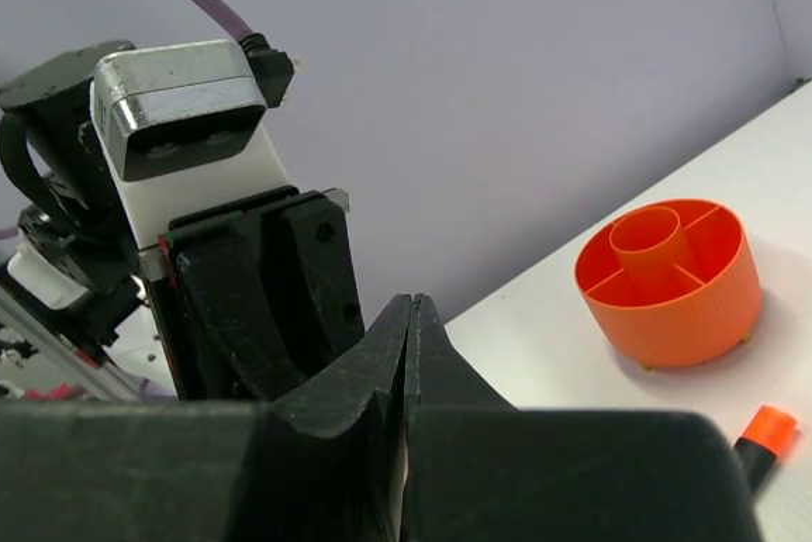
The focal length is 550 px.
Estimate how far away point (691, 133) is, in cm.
79.9
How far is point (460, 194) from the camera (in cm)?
74.2
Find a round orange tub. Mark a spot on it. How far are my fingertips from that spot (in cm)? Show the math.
Where the fingertips would meet: at (411, 310), depth ≈ 14.9 cm
Round orange tub: at (666, 278), depth ≈ 47.6 cm
Forward = object depth − fingertip depth = 47.6 − 14.9 = 32.7 cm
Right of the fingertips ≈ 20.8 cm
Down from the fingertips ≈ 1.4 cm
Distance = √(forward² + right² + down²) = √(32.7² + 20.8² + 1.4²) = 38.8 cm
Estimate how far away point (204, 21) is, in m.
0.59
